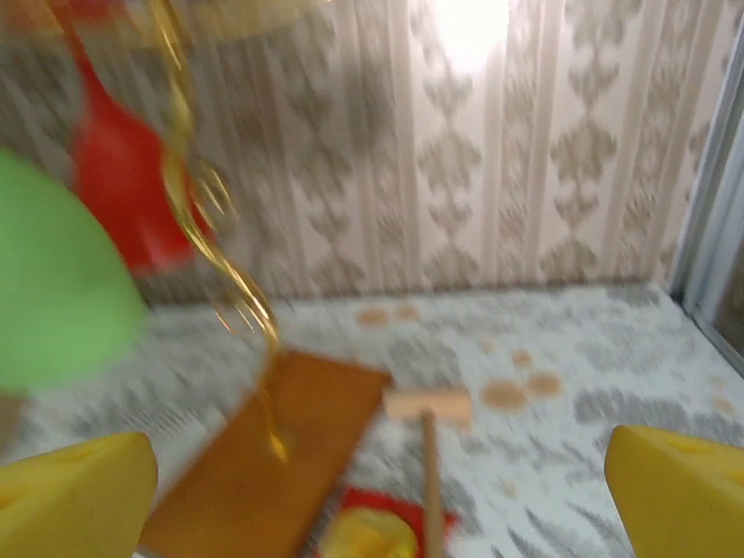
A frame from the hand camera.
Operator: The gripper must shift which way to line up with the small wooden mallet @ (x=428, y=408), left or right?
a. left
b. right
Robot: b. right
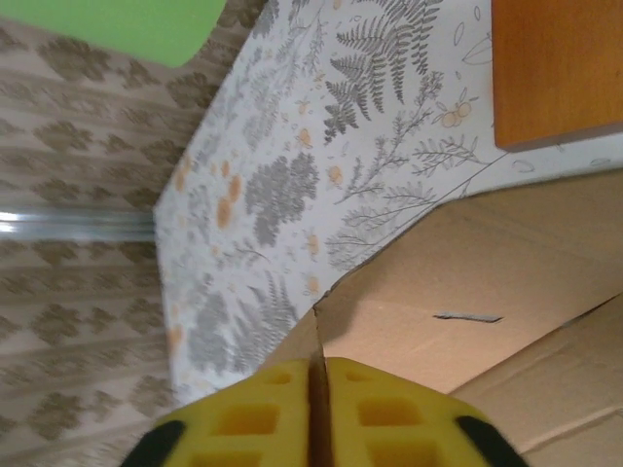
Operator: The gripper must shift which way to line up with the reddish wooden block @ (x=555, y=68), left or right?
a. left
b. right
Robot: b. right
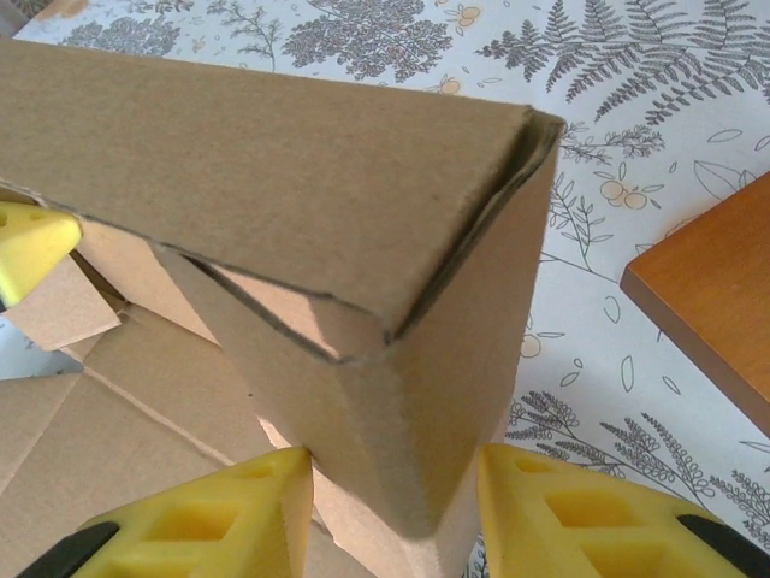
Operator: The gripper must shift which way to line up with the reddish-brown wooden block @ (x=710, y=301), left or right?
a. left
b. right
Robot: b. right
